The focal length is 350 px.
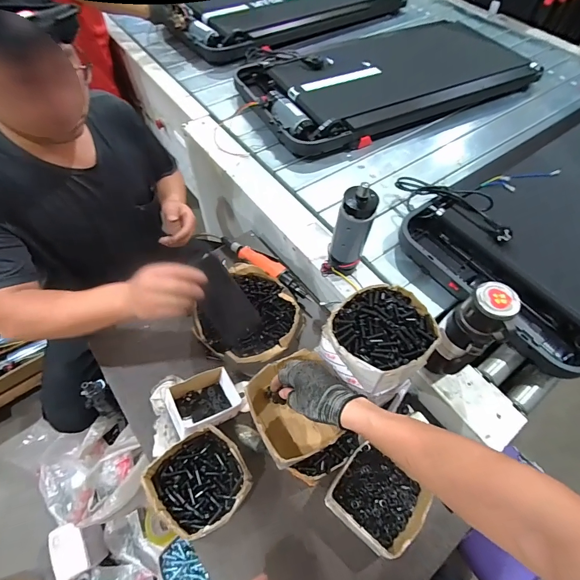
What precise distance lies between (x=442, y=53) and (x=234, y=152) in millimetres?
804

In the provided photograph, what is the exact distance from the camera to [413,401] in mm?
742

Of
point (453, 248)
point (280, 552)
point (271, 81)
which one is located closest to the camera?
point (280, 552)

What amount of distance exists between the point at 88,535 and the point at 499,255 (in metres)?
1.367

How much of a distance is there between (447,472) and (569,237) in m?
0.898

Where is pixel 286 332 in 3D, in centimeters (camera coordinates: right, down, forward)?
(-0.7, 8.9, 72.4)

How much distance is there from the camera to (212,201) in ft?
4.019

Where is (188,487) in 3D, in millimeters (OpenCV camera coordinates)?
(-175, 340, 596)

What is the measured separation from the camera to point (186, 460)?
24.54 inches

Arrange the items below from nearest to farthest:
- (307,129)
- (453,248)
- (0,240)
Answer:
(0,240), (453,248), (307,129)

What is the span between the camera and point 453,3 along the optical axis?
63.64 inches

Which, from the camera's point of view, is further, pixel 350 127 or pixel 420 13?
pixel 420 13

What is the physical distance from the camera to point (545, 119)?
1.131m

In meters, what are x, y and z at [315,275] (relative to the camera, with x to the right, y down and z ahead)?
(0.062, -0.036, 0.848)

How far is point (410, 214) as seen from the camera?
0.844 metres

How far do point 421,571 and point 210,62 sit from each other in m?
1.546

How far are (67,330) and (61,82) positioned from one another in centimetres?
42.0

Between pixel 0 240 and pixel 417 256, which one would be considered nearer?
pixel 0 240

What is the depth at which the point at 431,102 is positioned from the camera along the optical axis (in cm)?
120.1

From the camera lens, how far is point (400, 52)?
3.792 feet

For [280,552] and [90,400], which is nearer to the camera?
[280,552]

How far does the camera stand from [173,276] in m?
0.602

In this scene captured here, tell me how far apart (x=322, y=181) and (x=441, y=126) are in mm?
466
